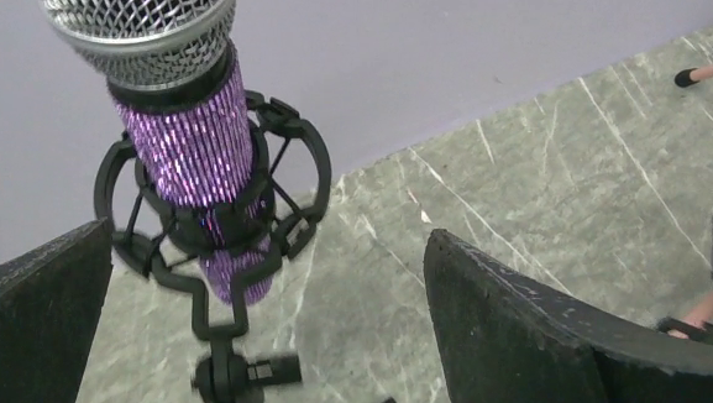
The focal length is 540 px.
(1) Depth-wise, the spot at pixel [339, 242] or the spot at pixel [541, 120]: which comes first?
Options: the spot at pixel [541, 120] | the spot at pixel [339, 242]
Solution: the spot at pixel [339, 242]
(2) How far back from the lens is the spot at pixel [624, 161]?
Options: 375 mm | 1023 mm | 619 mm | 227 mm
Solution: 619 mm
(3) Along the viewing direction, how far away is the spot at pixel [21, 26]?
Options: 324 mm | 1559 mm | 148 mm | 711 mm
Solution: 324 mm
(4) Depth estimate for the spot at pixel [671, 236], please.
Options: 568 mm | 271 mm | 2499 mm | 1191 mm
Solution: 568 mm
(5) In this picture, how far from the camera is the spot at pixel [413, 147]?
Options: 249 mm | 627 mm | 395 mm | 995 mm
Solution: 627 mm
